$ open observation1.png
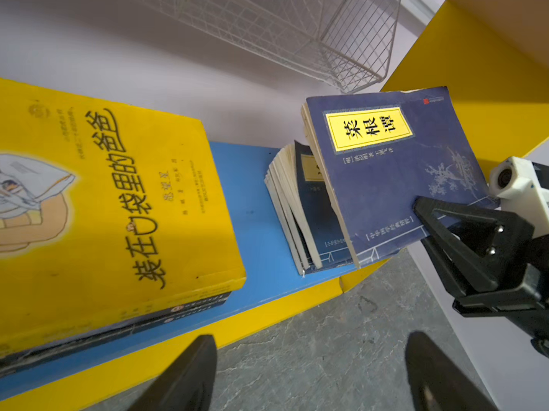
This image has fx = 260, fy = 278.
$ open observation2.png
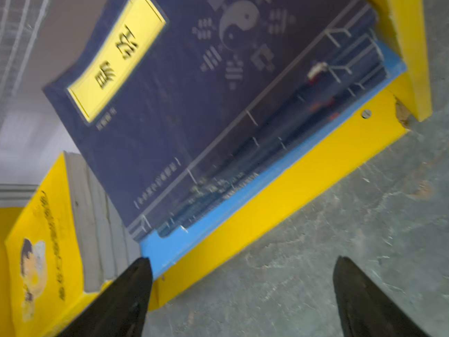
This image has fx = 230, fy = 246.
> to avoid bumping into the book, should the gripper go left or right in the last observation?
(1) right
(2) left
(1)
